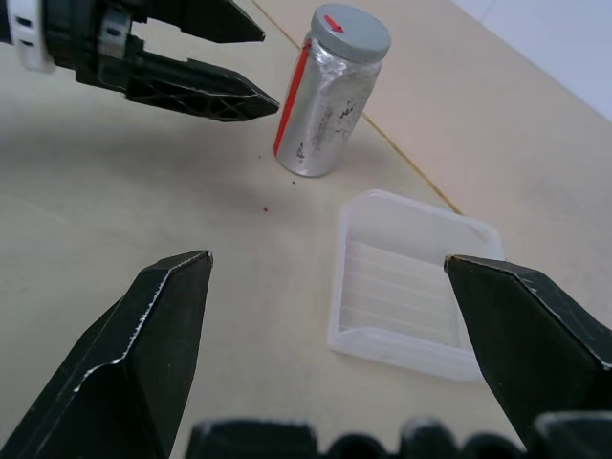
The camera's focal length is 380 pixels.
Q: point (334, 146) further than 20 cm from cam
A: yes
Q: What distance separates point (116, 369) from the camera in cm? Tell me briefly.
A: Maybe 5.8 cm.
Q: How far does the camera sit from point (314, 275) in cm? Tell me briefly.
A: Point (314, 275) sits about 24.6 cm away.
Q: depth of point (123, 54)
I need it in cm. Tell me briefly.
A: Close to 18.5 cm.
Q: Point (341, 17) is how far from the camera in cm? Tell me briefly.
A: Its depth is about 23.2 cm.
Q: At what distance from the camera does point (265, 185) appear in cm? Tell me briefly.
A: Approximately 28.3 cm.
